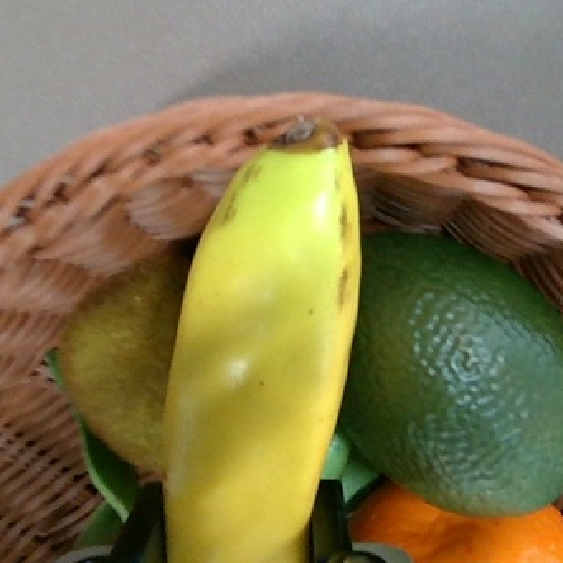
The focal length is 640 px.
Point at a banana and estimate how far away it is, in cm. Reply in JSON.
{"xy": [266, 327], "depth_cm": 12.4}
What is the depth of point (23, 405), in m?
0.219
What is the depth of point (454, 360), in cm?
14.6
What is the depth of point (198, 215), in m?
0.158
